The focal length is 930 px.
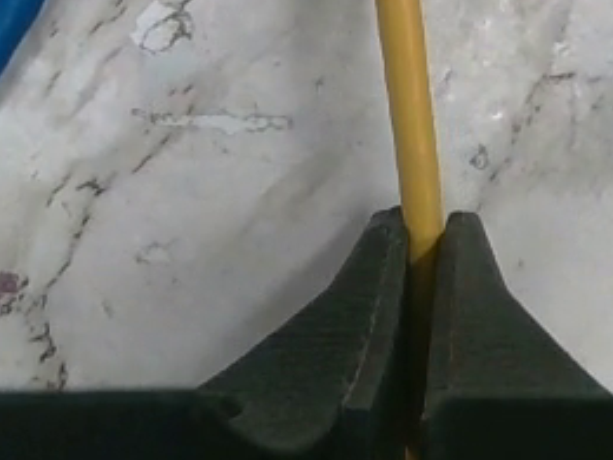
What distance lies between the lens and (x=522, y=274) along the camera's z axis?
0.164 metres

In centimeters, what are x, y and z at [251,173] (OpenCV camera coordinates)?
(-0.8, -0.9, 15.1)

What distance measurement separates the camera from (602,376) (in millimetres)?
171

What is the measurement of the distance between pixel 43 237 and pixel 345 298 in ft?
0.195

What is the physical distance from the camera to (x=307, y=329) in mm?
100

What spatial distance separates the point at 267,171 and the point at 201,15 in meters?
0.027

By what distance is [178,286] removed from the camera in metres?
0.153

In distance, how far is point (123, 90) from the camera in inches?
5.72

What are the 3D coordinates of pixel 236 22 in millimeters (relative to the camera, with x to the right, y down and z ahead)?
(-11, -33, 146)

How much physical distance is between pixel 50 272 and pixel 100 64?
32 millimetres

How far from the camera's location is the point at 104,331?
0.152 meters

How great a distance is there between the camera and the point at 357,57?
0.151m

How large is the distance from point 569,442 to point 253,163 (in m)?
0.120

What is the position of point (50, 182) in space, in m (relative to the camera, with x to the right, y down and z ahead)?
(-0.037, -0.008, 0.146)

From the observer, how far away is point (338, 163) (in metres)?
0.154

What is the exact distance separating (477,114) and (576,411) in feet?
0.414

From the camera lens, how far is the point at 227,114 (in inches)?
5.86
